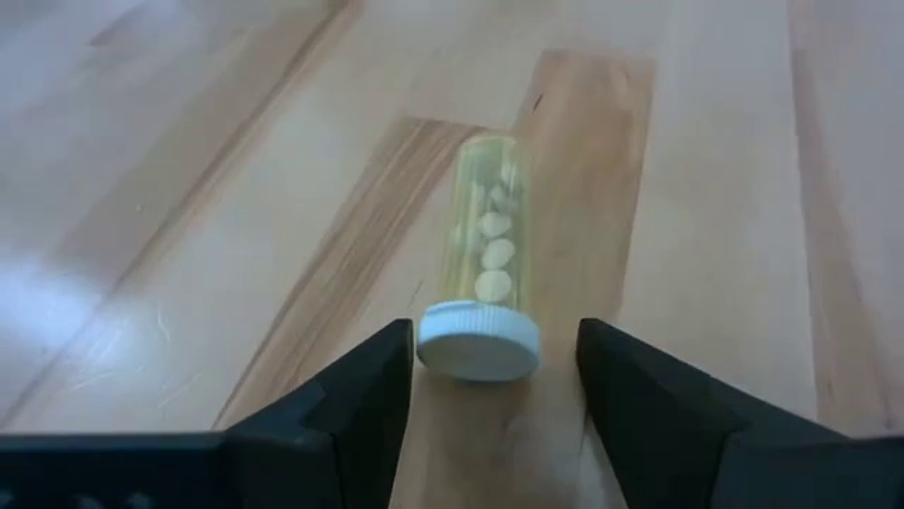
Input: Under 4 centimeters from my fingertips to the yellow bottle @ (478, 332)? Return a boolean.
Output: true
